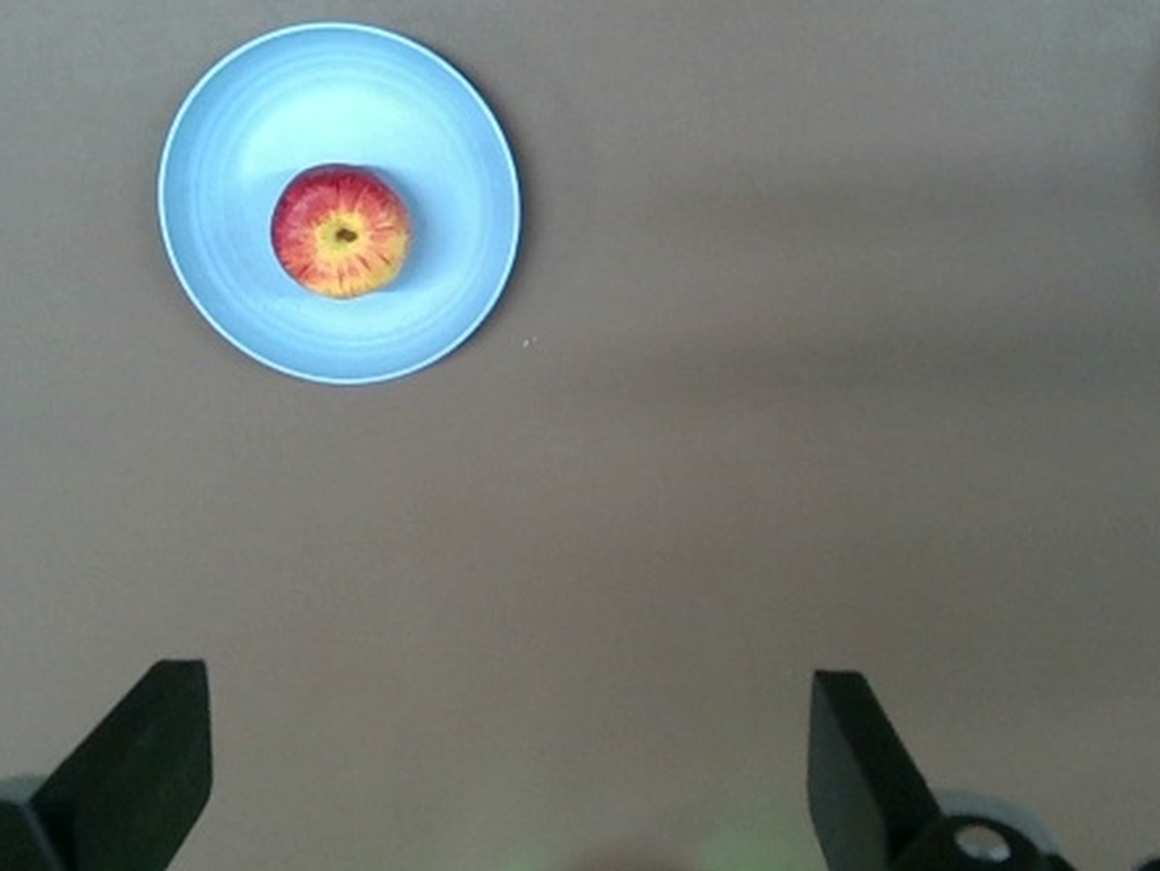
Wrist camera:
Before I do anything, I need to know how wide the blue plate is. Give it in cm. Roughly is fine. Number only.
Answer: 20
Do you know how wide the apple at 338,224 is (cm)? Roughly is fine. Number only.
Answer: 7
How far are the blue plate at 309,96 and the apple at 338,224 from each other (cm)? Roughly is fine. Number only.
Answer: 9
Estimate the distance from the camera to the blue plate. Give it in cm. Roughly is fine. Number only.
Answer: 56
